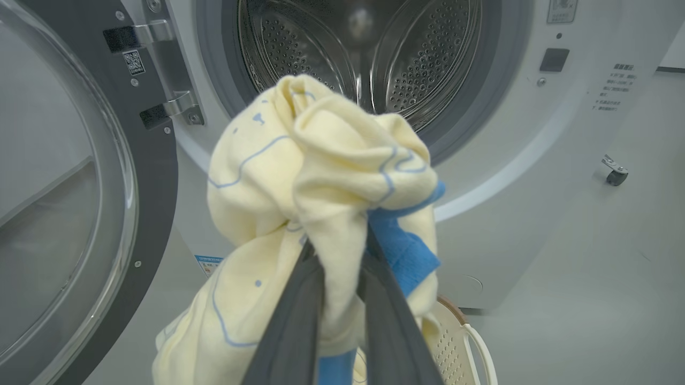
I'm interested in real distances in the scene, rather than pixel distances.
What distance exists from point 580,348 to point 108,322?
28.59 inches

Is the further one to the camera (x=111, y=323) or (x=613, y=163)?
(x=613, y=163)

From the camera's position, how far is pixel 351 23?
1.883 ft

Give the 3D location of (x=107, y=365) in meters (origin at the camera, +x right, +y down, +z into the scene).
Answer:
(-0.428, 0.328, 0.455)

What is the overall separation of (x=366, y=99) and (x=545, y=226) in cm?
45.6

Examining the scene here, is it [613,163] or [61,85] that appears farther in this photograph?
[613,163]

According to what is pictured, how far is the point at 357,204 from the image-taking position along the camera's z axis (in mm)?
77

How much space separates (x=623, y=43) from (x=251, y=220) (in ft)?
1.128

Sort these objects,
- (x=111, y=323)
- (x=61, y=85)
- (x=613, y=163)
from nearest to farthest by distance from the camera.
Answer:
(x=61, y=85), (x=111, y=323), (x=613, y=163)

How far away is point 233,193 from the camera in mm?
106

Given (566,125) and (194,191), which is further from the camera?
(194,191)

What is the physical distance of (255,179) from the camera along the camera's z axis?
0.098 metres

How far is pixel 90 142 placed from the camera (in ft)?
0.698

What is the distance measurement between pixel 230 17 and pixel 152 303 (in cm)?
59.4

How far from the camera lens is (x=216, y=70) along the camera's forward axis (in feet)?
0.938

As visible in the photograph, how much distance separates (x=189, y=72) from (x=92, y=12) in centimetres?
9.9

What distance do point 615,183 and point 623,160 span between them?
0.783 feet

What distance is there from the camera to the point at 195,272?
61.6 centimetres

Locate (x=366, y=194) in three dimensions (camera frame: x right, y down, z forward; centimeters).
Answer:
(0.7, 0.2, 7.3)

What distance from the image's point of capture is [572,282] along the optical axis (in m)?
0.578

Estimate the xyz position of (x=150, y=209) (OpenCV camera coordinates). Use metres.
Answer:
(-0.201, 0.025, 0.273)

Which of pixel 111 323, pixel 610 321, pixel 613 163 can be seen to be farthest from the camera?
pixel 613 163

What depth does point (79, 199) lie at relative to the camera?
21.5 centimetres
